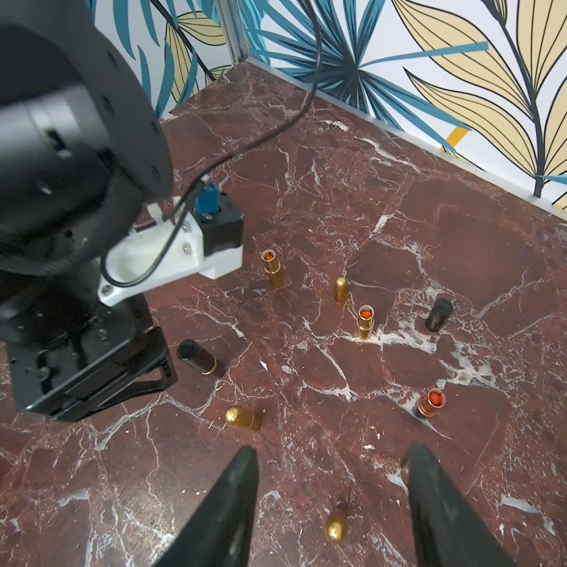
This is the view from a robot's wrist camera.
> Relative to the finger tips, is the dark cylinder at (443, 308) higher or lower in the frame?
higher
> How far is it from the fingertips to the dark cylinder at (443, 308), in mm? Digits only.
285
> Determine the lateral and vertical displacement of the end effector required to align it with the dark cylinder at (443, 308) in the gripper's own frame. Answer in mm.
right by 123, down by 95
